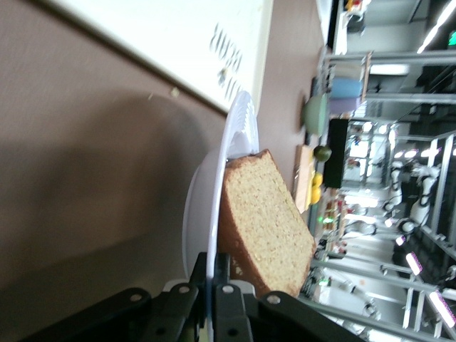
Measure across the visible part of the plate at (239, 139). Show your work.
True size ≈ 14.1 cm
Edges: (186, 273), (250, 96)
Size in pixels = √((250 − 186)² + (273 − 96)²) = 188 px
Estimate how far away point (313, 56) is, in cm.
92.5
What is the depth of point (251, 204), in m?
0.201
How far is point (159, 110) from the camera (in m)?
0.227
